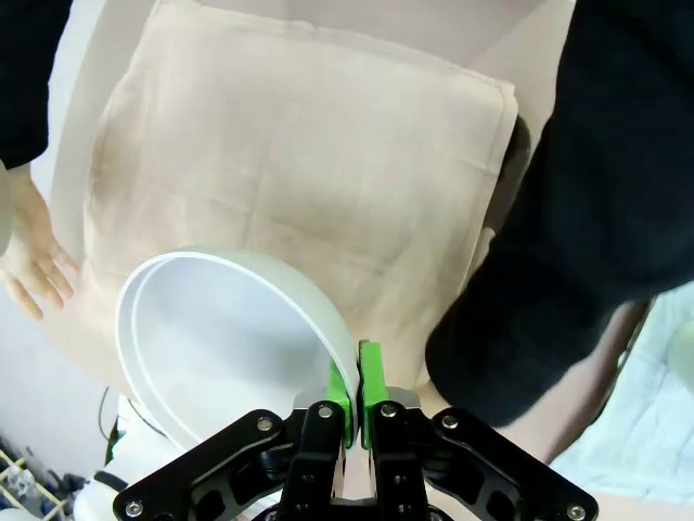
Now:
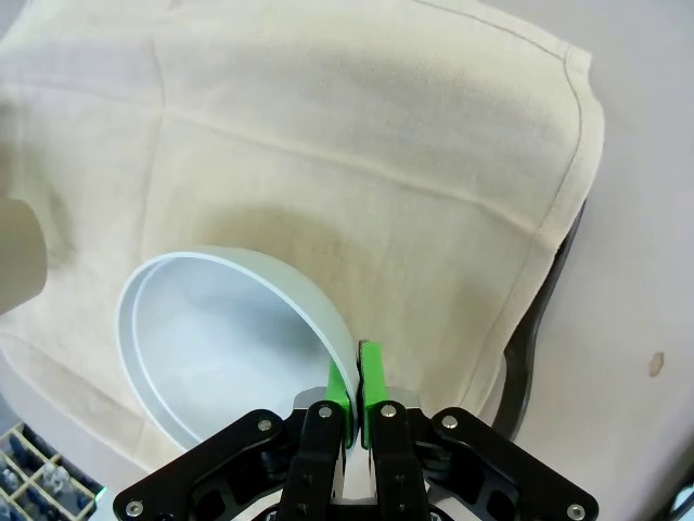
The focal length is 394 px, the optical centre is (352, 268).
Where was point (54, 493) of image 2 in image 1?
[19, 496]
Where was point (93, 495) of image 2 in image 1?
[58, 501]
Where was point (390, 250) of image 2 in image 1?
[434, 178]
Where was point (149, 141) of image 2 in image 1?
[290, 110]
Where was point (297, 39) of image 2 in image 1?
[391, 68]
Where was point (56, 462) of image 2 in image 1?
[22, 466]
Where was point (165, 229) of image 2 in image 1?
[295, 163]
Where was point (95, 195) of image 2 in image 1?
[238, 139]
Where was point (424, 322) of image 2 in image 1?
[450, 219]
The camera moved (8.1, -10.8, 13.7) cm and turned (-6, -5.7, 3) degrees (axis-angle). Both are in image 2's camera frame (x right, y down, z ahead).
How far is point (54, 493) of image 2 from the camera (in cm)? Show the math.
Match in image 1: (19, 496)
Lens distortion: too large to triangulate
Depth ≈ 192.4 cm
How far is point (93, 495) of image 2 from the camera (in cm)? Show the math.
Match in image 1: (58, 501)
Lens distortion: too large to triangulate
Depth ≈ 205.4 cm
